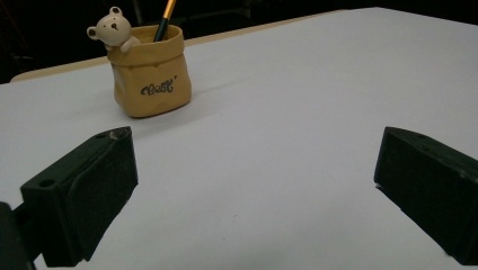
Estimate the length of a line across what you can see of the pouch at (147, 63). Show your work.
Actual size ≈ 9.9 cm
Opposite edges: (142, 27), (156, 114)
Apparent size = √((156 − 142)² + (114 − 27)²) = 88 px
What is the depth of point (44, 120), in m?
0.268
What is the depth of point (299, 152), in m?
0.216
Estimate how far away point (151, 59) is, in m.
0.230
